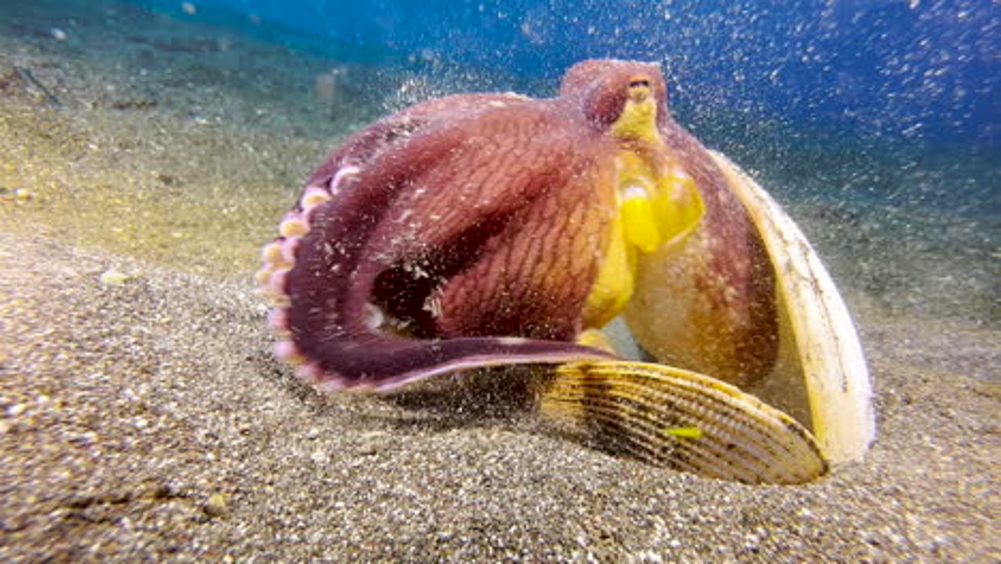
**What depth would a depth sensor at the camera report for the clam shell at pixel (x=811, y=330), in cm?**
13.8

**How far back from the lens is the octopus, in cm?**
12.7

